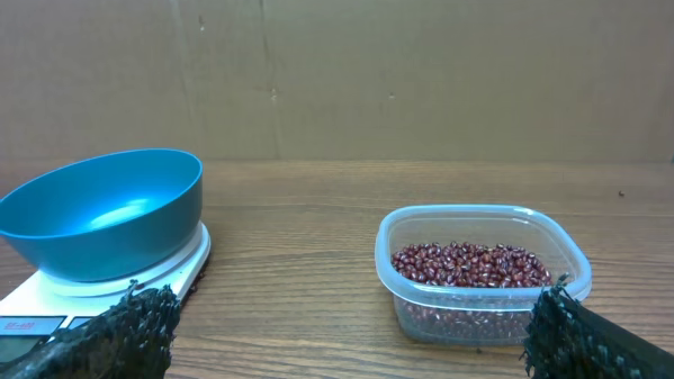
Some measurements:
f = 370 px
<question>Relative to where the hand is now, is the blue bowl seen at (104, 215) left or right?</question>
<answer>Left.</answer>
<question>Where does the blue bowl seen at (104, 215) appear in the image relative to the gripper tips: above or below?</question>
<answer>Above.</answer>
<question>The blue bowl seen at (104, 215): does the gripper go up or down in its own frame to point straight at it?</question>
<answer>Down.</answer>
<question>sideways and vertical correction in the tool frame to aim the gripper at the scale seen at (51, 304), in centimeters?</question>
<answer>26.6 centimeters to the left / 16.2 centimeters down.</answer>
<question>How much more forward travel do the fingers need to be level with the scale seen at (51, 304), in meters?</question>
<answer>0.165 meters.</answer>
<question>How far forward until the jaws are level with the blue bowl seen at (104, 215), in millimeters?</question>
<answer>268 millimeters.</answer>
